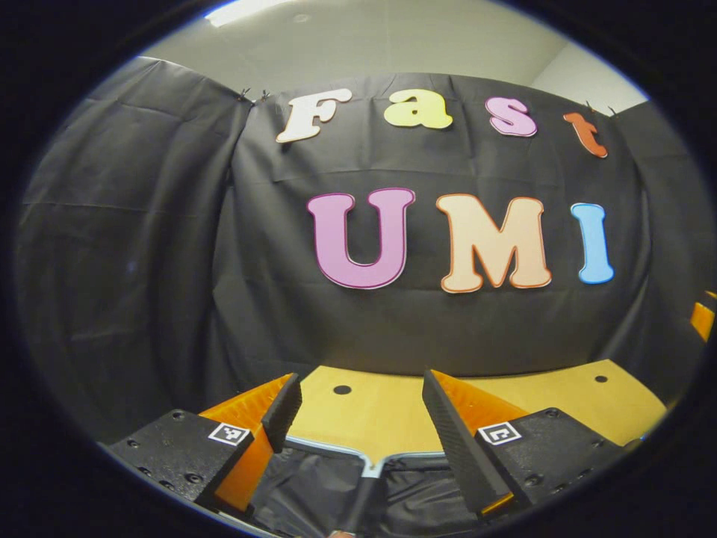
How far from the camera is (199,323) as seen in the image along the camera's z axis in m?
0.678

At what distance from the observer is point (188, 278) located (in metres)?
0.659

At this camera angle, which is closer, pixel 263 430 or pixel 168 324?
pixel 263 430

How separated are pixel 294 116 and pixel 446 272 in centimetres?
81.1

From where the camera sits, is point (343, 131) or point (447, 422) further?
point (343, 131)

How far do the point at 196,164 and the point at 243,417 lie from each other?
91.3 cm

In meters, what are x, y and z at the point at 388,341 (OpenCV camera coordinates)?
(0.086, 0.233, 0.650)

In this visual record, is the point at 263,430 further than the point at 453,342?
No

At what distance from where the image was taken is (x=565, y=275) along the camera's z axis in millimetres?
499

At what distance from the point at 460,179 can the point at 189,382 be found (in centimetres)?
112.2

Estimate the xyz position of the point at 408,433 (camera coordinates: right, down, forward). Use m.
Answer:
(0.106, 0.405, 0.398)

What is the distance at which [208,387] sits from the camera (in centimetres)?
63.9

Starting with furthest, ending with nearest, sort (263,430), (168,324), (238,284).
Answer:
(238,284) → (168,324) → (263,430)

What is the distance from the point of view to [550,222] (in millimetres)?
509

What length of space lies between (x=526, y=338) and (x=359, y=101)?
3.273ft

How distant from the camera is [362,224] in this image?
635mm

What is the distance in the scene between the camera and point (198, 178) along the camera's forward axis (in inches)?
25.83

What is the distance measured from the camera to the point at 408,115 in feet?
1.925

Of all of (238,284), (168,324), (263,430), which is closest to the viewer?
(263,430)

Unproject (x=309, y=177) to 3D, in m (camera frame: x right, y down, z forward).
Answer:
(-0.151, -0.320, 0.677)

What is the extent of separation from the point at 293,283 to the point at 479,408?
673 mm

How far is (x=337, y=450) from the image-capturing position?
0.979 ft

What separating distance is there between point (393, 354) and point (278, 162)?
30.94 inches
